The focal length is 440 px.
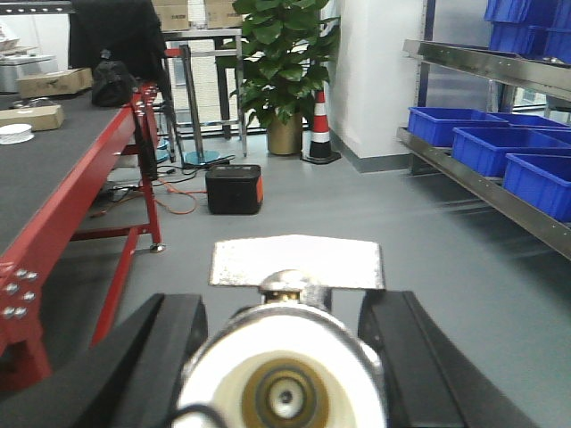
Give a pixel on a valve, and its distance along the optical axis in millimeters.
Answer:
(234, 379), 92 millimeters

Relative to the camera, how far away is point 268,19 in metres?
3.07

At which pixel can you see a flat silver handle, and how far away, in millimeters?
(296,260), 130 millimeters

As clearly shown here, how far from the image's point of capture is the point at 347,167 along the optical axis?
3.19 meters

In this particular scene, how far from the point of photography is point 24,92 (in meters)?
2.08

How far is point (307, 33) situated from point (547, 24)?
1.55 m

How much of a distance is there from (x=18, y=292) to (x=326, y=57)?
2951mm

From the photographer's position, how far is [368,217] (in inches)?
98.07

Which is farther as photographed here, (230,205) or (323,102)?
(323,102)

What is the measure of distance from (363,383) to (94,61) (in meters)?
2.56

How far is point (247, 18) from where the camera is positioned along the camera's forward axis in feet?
10.20

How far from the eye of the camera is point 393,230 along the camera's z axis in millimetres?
2340

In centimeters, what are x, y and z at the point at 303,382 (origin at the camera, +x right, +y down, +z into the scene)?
(0.6, 4.0, 9.4)

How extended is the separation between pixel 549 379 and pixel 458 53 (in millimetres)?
1591

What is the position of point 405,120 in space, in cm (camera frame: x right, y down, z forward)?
(88.5, -50.1, 296.8)

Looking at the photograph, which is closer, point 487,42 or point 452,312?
point 452,312

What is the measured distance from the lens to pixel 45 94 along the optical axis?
6.882 feet

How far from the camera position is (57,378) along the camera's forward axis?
83 mm

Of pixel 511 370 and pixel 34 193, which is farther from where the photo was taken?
pixel 511 370
